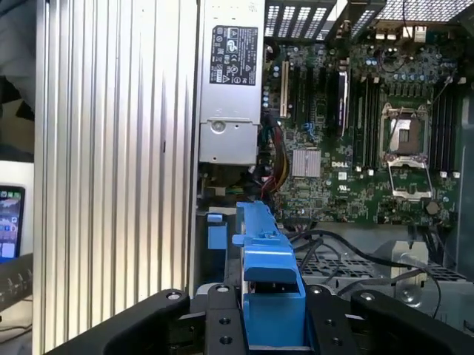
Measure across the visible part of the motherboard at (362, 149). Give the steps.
Real size ≈ 28.6 cm
Endpoints: (361, 222), (364, 43)
Size in pixels = √((364 - 361)² + (222 - 43)²) = 179 px
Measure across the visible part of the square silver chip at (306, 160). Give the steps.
Real size ≈ 4.1 cm
Endpoints: (306, 176), (307, 150)
Size in pixels = √((307 - 306)² + (176 - 150)²) = 26 px
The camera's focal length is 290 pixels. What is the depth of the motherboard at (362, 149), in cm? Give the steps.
Distance = focal length × real size / size in pixels = 290 × 28.6 / 179 = 46.3 cm
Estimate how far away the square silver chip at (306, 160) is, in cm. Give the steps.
Distance = focal length × real size / size in pixels = 290 × 4.1 / 26 = 45.7 cm
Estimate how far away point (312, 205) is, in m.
0.47
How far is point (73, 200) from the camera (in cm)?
49.3
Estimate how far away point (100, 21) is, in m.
0.48
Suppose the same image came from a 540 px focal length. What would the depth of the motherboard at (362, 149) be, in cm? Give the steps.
Distance = focal length × real size / size in pixels = 540 × 28.6 / 179 = 86.3 cm
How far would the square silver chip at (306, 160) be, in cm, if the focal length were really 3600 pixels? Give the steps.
Distance = focal length × real size / size in pixels = 3600 × 4.1 / 26 = 567.7 cm
